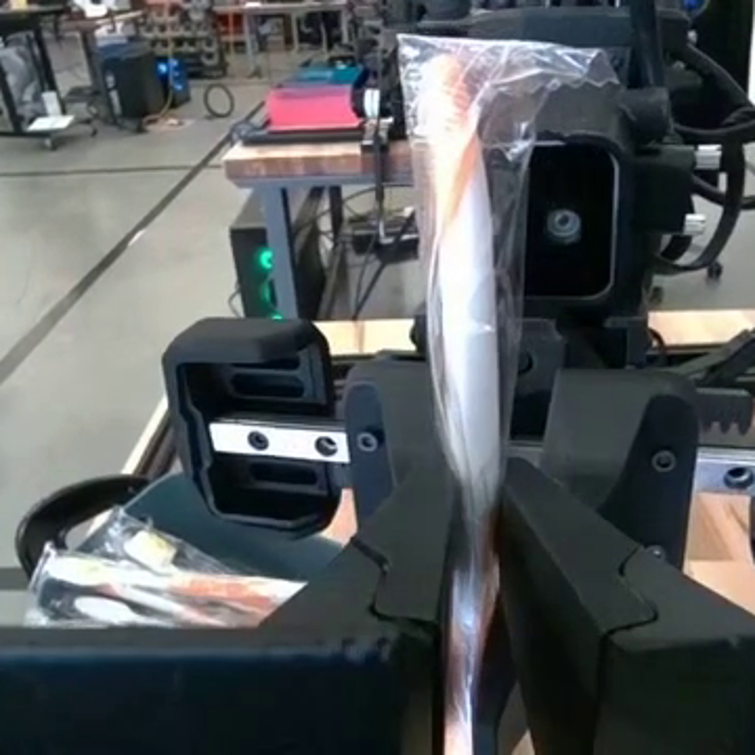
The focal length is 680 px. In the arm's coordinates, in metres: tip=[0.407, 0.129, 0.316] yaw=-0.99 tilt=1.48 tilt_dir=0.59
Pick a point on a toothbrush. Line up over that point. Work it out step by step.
Toothbrush: pixel (468, 334)
Where the gripper would land: (475, 501)
Offset right in the picture ≈ 0.000 m
Offset up in the picture ≈ 0.000 m
Picture right, in the arm's axes = (cos(yaw), sin(yaw)) = (cos(-0.99), sin(-0.99)) = (0.549, -0.836)
Picture up, in the arm's axes = (-sin(yaw), cos(yaw)) = (0.836, 0.549)
Move = offset right × picture right + offset up × picture up = 0.000 × (0.549, -0.836) + 0.000 × (0.836, 0.549) = (0.000, 0.000) m
Goal = tip + move = (0.407, 0.129) + (0.000, 0.000) = (0.407, 0.129) m
Distance to move = √(0.000² + 0.000²) = 0.000 m
Lined up before moving (within 0.02 m)? 0.000 < 0.02, so yes
